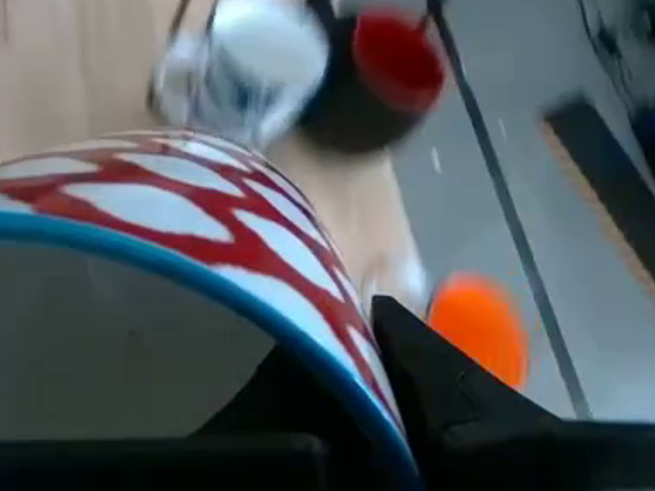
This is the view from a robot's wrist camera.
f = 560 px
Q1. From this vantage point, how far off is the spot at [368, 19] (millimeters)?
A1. 431

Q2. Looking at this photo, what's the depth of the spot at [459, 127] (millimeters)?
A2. 2019

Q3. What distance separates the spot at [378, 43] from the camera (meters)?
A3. 0.45

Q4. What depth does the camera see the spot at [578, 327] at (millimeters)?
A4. 1917

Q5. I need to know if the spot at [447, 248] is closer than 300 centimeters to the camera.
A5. yep

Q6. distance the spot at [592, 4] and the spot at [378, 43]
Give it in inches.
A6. 119

